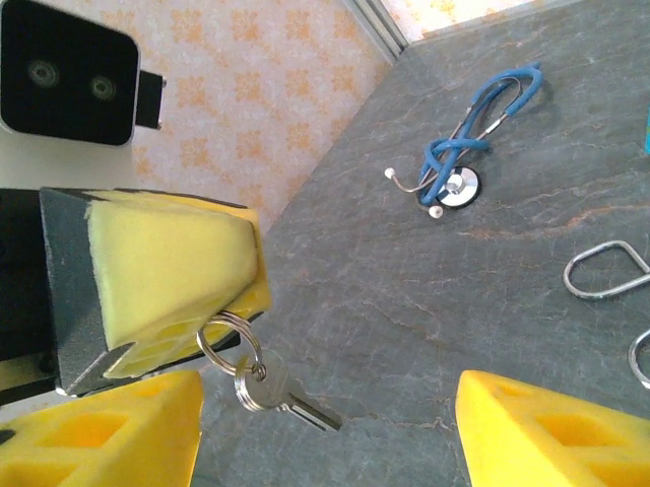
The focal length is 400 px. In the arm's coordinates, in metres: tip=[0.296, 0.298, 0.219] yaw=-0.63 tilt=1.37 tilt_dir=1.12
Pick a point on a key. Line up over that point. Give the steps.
Key: pixel (289, 399)
Going straight down, the gripper lands: below the picture
Error right in the picture ≈ -0.024 m
Error up in the picture ≈ 0.010 m
Picture right, in the arm's axes = (cos(yaw), sin(yaw)) = (cos(-0.63), sin(-0.63)) = (0.808, -0.589)
Picture up, in the arm's axes = (-sin(yaw), cos(yaw)) = (0.589, 0.808)
Move = error right × picture right + error up × picture up = -0.024 × (0.808, -0.589) + 0.010 × (0.589, 0.808) = (-0.014, 0.022) m
Goal = tip + move = (0.296, 0.298) + (-0.014, 0.022) = (0.282, 0.320) m
Length of the move = √((-0.014)² + 0.022²) = 0.026 m
Already lined up (within 0.02 m)? 0.026 ≥ 0.02, so no
